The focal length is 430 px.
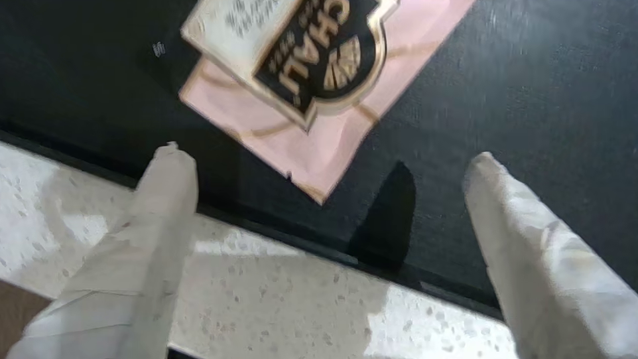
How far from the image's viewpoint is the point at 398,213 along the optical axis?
163 mm

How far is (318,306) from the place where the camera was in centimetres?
17.7

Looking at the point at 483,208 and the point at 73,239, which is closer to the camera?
the point at 483,208

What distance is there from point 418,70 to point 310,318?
106 millimetres

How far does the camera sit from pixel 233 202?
16.2 cm

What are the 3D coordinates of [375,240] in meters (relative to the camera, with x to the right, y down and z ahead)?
(0.021, 0.024, 0.165)

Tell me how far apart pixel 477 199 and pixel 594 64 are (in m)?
0.07

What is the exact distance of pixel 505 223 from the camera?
10.4 cm

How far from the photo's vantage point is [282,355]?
182 mm

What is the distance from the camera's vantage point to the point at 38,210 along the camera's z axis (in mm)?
158

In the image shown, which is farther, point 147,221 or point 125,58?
point 125,58

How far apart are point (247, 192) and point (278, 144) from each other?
2.2 cm

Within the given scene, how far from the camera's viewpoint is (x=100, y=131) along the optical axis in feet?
0.52

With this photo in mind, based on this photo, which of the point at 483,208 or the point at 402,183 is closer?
the point at 483,208

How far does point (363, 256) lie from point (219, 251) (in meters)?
0.06

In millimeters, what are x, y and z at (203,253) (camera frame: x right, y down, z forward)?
(-48, 30, 172)

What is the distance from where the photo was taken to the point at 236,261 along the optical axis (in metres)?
0.17

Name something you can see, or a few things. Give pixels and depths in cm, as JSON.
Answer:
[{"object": "tea sachet", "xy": [301, 71], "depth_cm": 14.8}]
